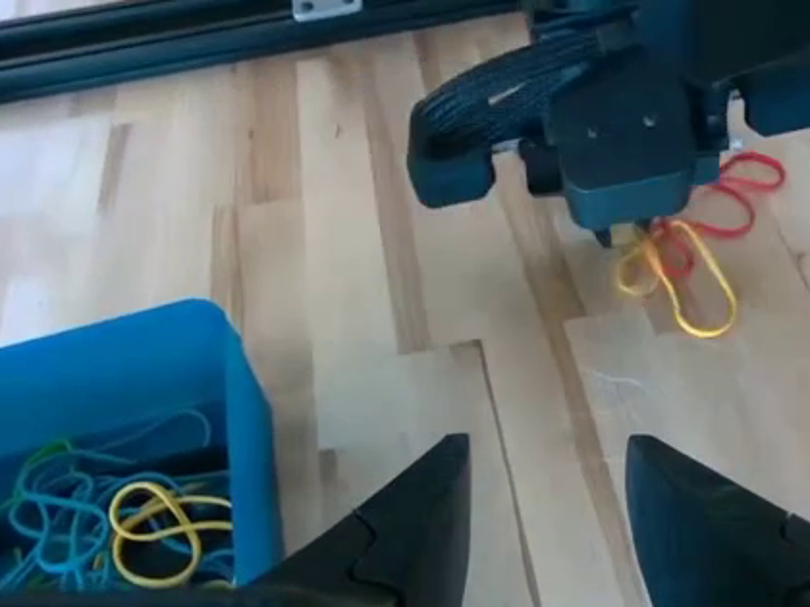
### What lateral correction lines the TCP up with the bin near (64, 386)? Report lengths in inches. Roughly is fine. Count right as positive.
-8

### Distance from the jaw tips to the bin near (64, 386) along the approach axis? Report lengths in inches. Roughly is fine.
6

